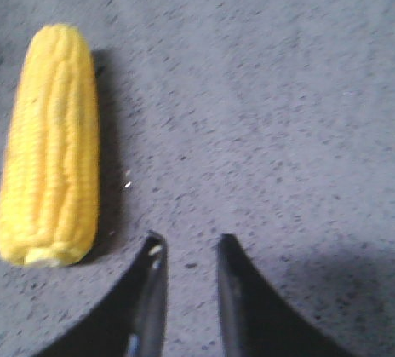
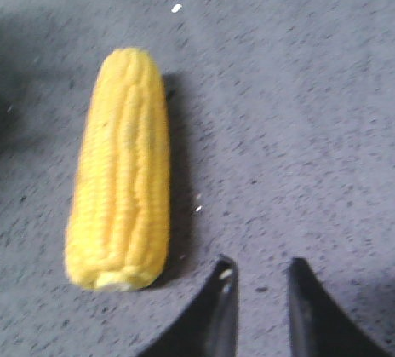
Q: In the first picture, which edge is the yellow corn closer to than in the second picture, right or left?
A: Left
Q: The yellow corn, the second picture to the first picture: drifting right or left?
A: Left
